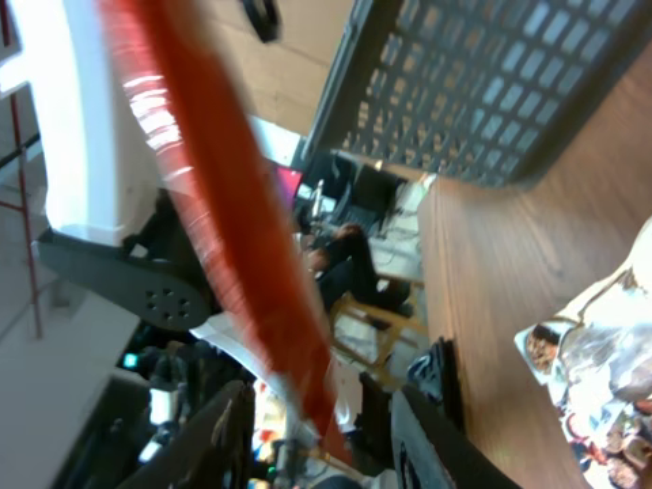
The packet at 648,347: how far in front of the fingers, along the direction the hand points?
163 millimeters.
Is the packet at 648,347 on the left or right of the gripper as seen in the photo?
Right.
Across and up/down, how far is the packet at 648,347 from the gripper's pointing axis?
211 millimeters to the right and 111 millimeters down.
